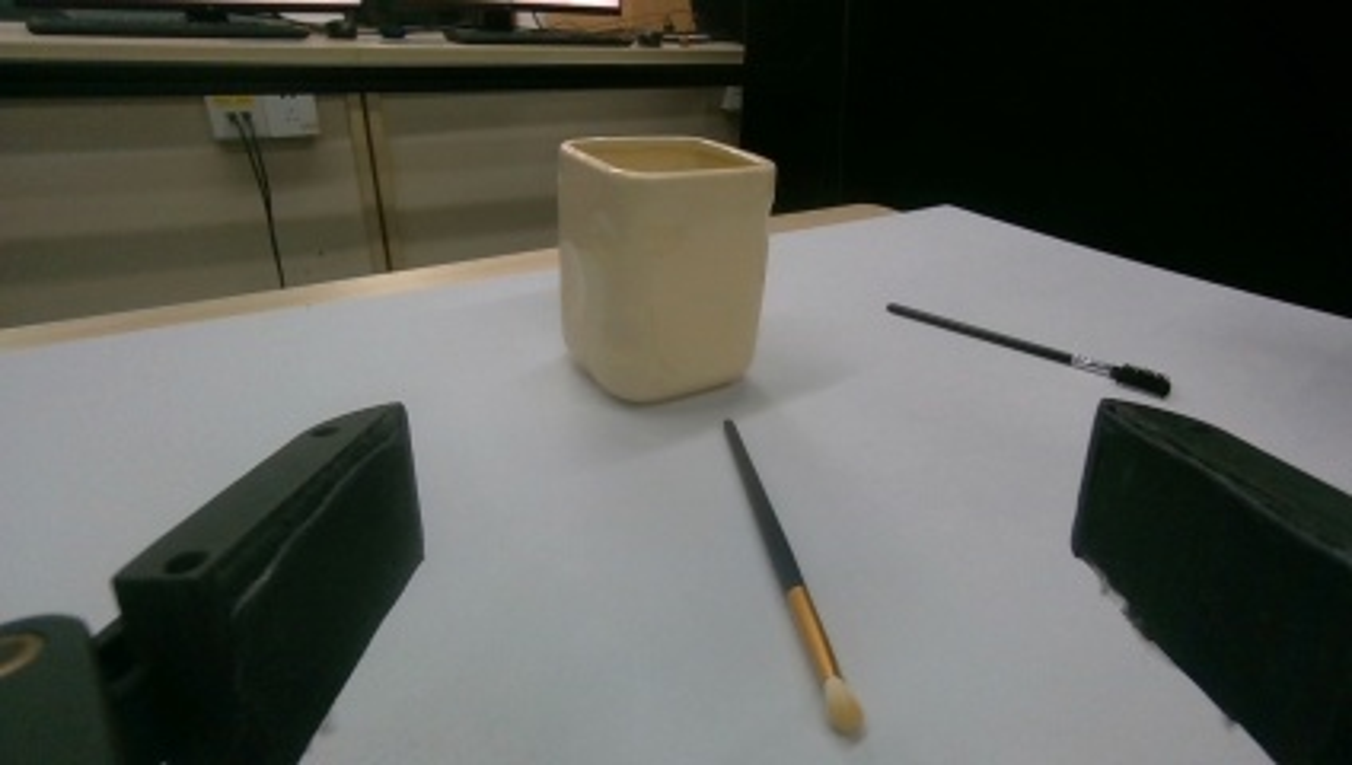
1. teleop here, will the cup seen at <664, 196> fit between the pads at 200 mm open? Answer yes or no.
yes
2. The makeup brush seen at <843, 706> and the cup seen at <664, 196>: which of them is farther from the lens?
It would be the cup.
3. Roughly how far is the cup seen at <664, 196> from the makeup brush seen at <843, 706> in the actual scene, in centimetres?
~19.3 cm
